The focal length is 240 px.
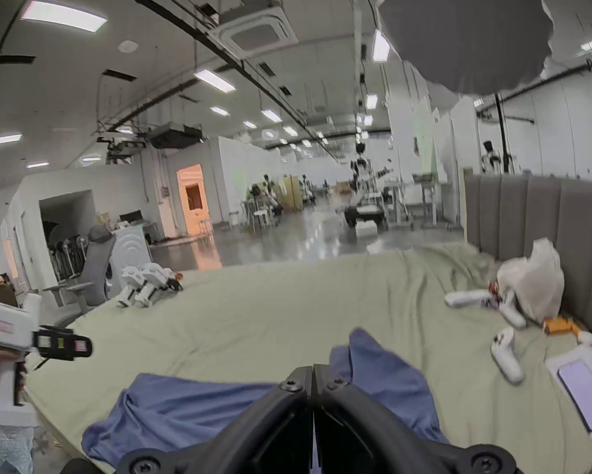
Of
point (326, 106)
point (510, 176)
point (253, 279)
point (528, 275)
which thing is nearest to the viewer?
point (528, 275)

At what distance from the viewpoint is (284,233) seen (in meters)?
5.056

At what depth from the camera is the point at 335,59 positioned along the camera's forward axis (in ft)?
19.881

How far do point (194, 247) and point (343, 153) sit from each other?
18.002 feet

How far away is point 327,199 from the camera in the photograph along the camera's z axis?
25.035ft

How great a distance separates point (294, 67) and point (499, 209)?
7.938m

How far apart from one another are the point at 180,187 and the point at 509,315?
8.472 m

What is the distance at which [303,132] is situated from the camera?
313.64 inches

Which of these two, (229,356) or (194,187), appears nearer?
(229,356)

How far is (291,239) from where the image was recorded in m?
4.297

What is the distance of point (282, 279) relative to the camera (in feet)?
3.291

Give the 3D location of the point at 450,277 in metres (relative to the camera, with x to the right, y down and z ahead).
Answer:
(0.529, 0.128, 0.702)

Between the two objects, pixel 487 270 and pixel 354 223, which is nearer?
pixel 487 270

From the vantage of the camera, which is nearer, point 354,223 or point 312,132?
point 354,223

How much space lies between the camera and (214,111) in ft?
24.005

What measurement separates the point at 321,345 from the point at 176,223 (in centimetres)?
829.0

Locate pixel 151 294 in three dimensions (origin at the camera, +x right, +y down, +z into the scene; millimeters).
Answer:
(-704, 255, 1012)

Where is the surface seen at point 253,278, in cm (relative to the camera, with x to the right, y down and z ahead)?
(-19.7, 18.6, 108.4)

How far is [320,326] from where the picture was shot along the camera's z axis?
60.4 centimetres

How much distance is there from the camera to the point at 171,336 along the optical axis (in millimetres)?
658

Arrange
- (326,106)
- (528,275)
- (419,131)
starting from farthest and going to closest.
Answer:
(326,106), (419,131), (528,275)

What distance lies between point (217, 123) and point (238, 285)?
8.005 metres

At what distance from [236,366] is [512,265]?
2.526ft
